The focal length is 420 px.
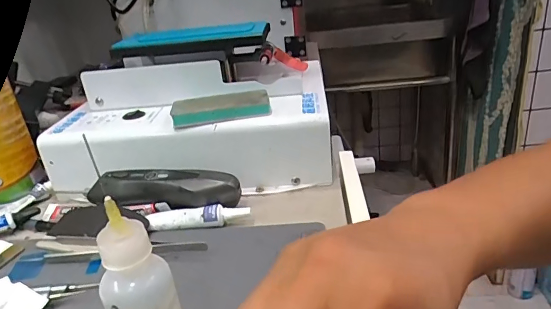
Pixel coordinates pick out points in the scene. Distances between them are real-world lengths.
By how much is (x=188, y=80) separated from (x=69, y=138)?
0.13m

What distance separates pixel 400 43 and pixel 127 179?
1.15m

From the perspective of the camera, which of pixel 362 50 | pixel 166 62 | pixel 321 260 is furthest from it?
pixel 362 50

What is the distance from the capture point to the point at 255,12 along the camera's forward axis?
85.8 cm

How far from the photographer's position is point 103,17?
1030 millimetres

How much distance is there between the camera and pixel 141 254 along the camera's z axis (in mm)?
194

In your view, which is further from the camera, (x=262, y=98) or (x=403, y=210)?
(x=262, y=98)

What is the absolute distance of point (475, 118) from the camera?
1282mm

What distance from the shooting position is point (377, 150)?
2.15 meters

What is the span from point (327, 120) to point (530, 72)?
88.1cm

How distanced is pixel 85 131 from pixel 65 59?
751 millimetres

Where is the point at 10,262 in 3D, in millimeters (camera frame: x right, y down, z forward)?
(-213, 87, 335)

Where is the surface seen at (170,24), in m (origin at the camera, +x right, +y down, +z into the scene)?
(-0.206, -0.257, 0.820)

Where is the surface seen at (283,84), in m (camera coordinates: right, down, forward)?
(0.009, -0.073, 0.431)

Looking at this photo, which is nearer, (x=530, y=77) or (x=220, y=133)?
(x=220, y=133)

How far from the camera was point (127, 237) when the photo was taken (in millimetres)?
191

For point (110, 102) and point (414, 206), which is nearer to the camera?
point (414, 206)

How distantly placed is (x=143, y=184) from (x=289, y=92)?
0.17 meters

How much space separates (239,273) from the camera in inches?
11.80

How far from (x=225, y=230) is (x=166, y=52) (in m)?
0.21

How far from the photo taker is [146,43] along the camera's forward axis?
44.0 centimetres

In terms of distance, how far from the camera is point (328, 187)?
0.40 metres

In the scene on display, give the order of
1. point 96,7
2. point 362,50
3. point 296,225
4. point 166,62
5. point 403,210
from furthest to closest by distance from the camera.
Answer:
point 362,50 > point 96,7 > point 166,62 > point 296,225 > point 403,210
